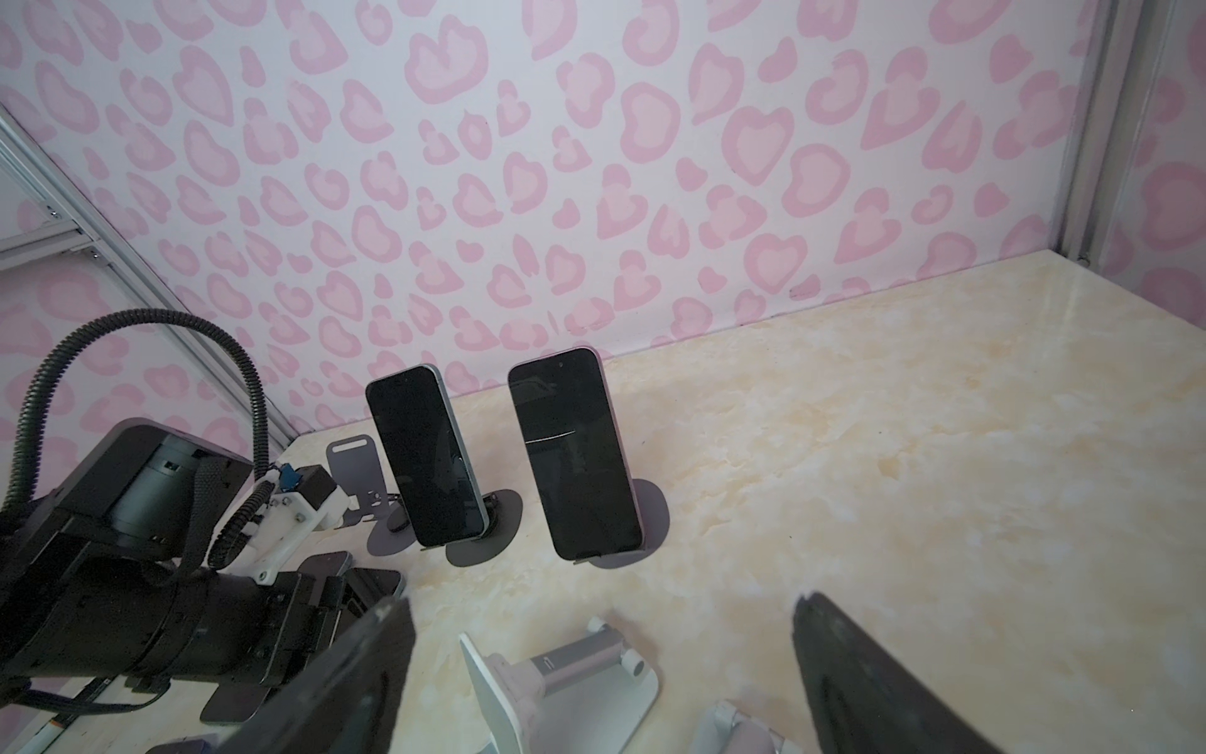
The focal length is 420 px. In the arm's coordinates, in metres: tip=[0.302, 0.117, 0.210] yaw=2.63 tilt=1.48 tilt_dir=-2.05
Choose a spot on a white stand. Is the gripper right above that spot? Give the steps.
White stand: at (567, 710)
Where the gripper would land: below the picture
Offset right in the picture ≈ -0.096 m
Offset up in the picture ≈ 0.071 m
Picture right, in the arm's axes = (cos(yaw), sin(yaw)) = (cos(2.63), sin(2.63)) = (-0.872, 0.490)
Picture up, in the arm's axes = (-sin(yaw), cos(yaw)) = (-0.490, -0.872)
Move = offset right × picture right + offset up × picture up = -0.096 × (-0.872, 0.490) + 0.071 × (-0.490, -0.872) = (0.049, -0.109) m
Goal = tip + move = (0.302, 0.117) + (0.049, -0.109) = (0.351, 0.008) m
Length of the move = √(0.049² + (-0.109)²) = 0.120 m
Lined up (within 0.02 m)? 0.120 ≥ 0.02, so no
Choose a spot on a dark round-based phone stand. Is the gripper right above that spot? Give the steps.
Dark round-based phone stand: at (467, 553)
Where the gripper would land: below the picture
Offset right in the picture ≈ -0.206 m
Offset up in the picture ≈ 0.208 m
Picture right, in the arm's axes = (cos(yaw), sin(yaw)) = (cos(2.63), sin(2.63)) = (-0.872, 0.490)
Picture up, in the arm's axes = (-sin(yaw), cos(yaw)) = (-0.490, -0.872)
Move = offset right × picture right + offset up × picture up = -0.206 × (-0.872, 0.490) + 0.208 × (-0.490, -0.872) = (0.078, -0.282) m
Goal = tip + move = (0.302, 0.117) + (0.078, -0.282) = (0.380, -0.165) m
Length of the move = √(0.078² + (-0.282)²) = 0.293 m
Lined up (within 0.02 m)? 0.293 ≥ 0.02, so no
